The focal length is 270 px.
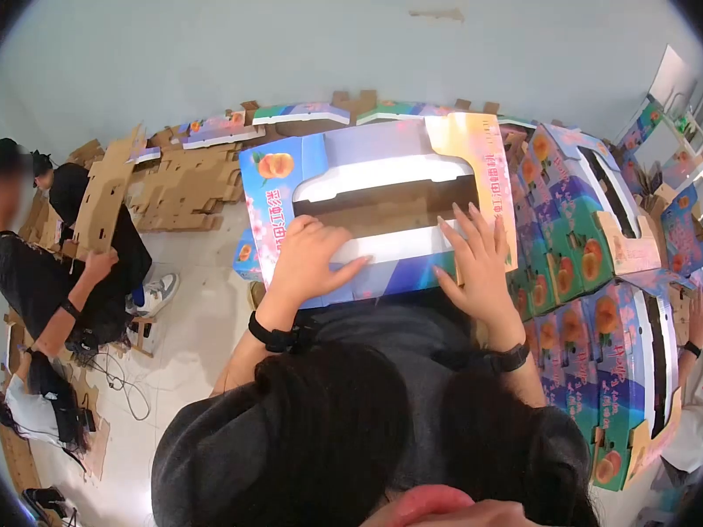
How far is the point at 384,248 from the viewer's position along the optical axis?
37.8cm

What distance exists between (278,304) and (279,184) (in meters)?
0.163

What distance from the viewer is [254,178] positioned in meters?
0.350

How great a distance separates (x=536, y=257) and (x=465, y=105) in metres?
0.890

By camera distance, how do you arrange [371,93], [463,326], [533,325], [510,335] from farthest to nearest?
[371,93], [533,325], [463,326], [510,335]

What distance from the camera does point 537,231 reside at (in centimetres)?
56.5

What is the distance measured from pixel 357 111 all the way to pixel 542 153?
0.917 metres

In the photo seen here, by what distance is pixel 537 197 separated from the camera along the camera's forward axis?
547mm

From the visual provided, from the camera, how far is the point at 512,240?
0.369m

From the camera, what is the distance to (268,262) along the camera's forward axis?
379mm

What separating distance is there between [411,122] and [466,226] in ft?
0.538

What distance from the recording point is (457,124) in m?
0.319

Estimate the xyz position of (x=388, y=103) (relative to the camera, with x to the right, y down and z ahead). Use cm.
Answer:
(18.4, -78.3, 114.1)

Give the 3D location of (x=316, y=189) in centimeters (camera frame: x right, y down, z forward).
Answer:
(-4.8, -10.1, 35.7)

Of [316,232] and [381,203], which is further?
[381,203]

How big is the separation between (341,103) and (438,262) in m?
1.079

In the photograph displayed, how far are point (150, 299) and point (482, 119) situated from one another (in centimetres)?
129.8

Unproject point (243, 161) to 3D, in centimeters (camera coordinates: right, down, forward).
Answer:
(-15.5, -14.8, 34.7)

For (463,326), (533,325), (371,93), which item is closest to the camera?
(463,326)

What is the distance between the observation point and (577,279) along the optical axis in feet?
1.329

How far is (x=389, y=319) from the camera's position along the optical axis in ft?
1.461

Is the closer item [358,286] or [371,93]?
[358,286]

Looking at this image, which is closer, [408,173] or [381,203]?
[408,173]
